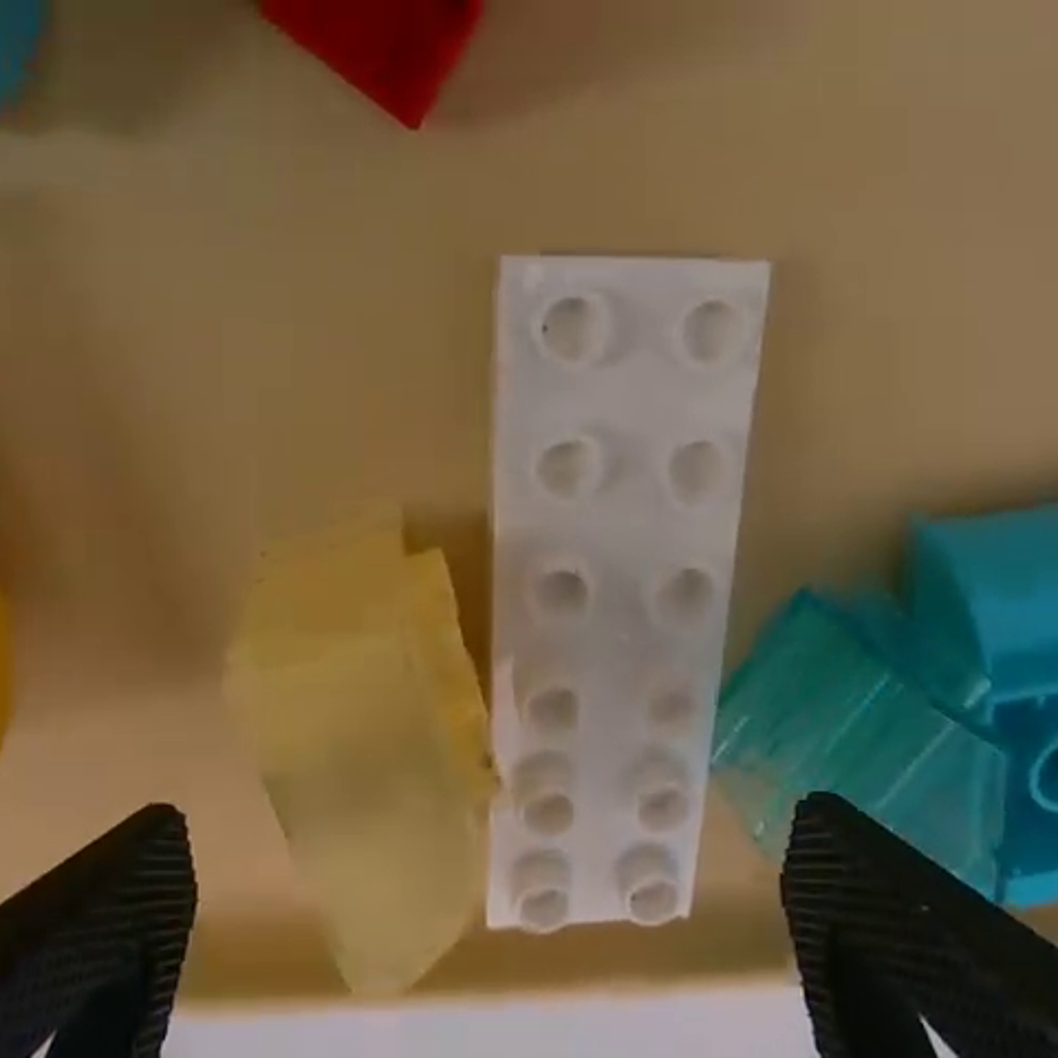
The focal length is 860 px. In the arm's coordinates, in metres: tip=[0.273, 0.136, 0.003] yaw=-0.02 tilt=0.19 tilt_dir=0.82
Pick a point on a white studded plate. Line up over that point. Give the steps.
White studded plate: pixel (611, 574)
Where the gripper would land: (467, 729)
Gap right in the picture ≈ 0.019 m
Gap up in the picture ≈ 0.022 m
Picture right, in the arm's axes = (cos(yaw), sin(yaw)) = (cos(-0.02), sin(-0.02)) = (1.000, -0.020)
Picture up, in the arm's axes = (-sin(yaw), cos(yaw)) = (0.020, 1.000)
Move = gap right · picture right + gap up · picture up = 0.019 · (1.000, -0.020) + 0.022 · (0.020, 1.000) = (0.019, 0.022) m
New position = tip + move = (0.273, 0.136) + (0.019, 0.022) = (0.292, 0.158) m
Length of the move = √(0.019² + 0.022²) = 0.029 m
Lined up to begin with (within 0.02 m)? 0.029 ≥ 0.02, so no
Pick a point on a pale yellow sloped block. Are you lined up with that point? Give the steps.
Pale yellow sloped block: pixel (358, 763)
Where the gripper would land: (467, 729)
Gap right in the picture ≈ -0.014 m
Gap up in the picture ≈ 0.014 m (measured in the arm's xy plane; from this camera angle, the point appears below the landing spot)
Picture right, in the arm's axes = (cos(yaw), sin(yaw)) = (cos(-0.02), sin(-0.02)) = (1.000, -0.020)
Picture up, in the arm's axes = (-sin(yaw), cos(yaw)) = (0.020, 1.000)
Move = gap right · picture right + gap up · picture up = -0.014 · (1.000, -0.020) + 0.014 · (0.020, 1.000) = (-0.014, 0.014) m
New position = tip + move = (0.273, 0.136) + (-0.014, 0.014) = (0.259, 0.150) m
Length of the move = √((-0.014)² + 0.014²) = 0.01980 m
Lined up (within 0.02 m)? 0.01980 < 0.02, so yes
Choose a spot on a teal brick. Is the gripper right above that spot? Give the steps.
Teal brick: pixel (1056, 585)
Where the gripper would land: (467, 729)
Gap right in the picture ≈ 0.077 m
Gap up in the picture ≈ 0.022 m
Picture right, in the arm's axes = (cos(yaw), sin(yaw)) = (cos(-0.02), sin(-0.02)) = (1.000, -0.020)
Picture up, in the arm's axes = (-sin(yaw), cos(yaw)) = (0.020, 1.000)
Move = gap right · picture right + gap up · picture up = 0.077 · (1.000, -0.020) + 0.022 · (0.020, 1.000) = (0.077, 0.020) m
New position = tip + move = (0.273, 0.136) + (0.077, 0.020) = (0.350, 0.156) m
Length of the move = √(0.077² + 0.020²) = 0.080 m
Lined up (within 0.02 m)? 0.080 ≥ 0.02, so no
